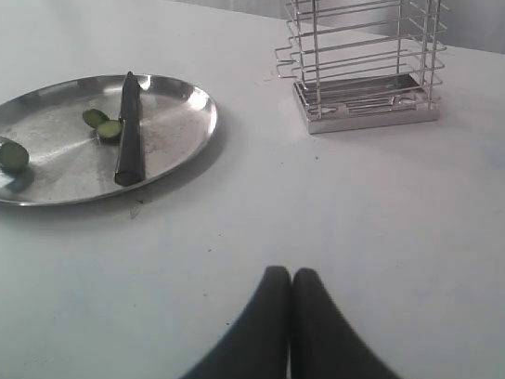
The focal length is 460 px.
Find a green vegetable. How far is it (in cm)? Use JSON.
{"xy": [11, 155], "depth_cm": 41.7}
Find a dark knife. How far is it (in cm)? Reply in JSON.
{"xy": [129, 174], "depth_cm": 40.3}
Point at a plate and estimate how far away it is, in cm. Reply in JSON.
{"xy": [71, 167], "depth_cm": 43.5}
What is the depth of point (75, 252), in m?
0.361
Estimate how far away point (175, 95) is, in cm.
55.4
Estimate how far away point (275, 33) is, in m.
0.729
